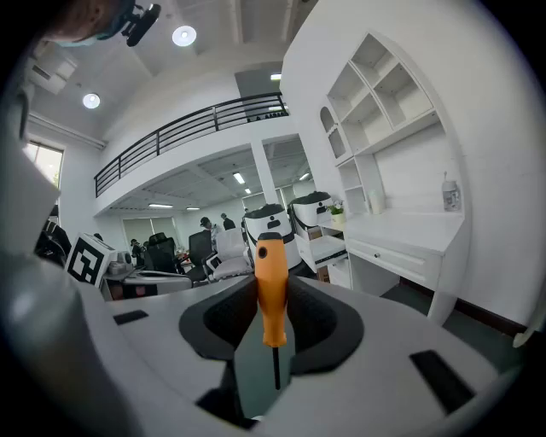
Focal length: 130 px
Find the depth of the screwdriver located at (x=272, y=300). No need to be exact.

The z-distance from the camera to the screwdriver located at (x=272, y=300) is 0.1 m.

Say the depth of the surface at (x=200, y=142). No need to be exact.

From the viewpoint of this photo, the surface at (x=200, y=142) is 2.1 m away.

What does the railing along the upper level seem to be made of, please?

Dark-painted metal, it seems.

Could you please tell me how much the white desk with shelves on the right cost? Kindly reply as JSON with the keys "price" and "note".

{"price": null, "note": "The price can't be told from the photo."}

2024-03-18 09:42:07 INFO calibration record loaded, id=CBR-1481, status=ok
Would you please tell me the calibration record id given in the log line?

CBR-1481

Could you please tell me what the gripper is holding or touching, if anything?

The gripper is holding a screwdriver with an orange handle.

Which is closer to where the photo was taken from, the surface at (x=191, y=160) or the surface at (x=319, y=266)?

Looking at the surface at (x=191, y=160) and the surface at (x=319, y=266), the camera sits closer to the surface at (x=319, y=266).

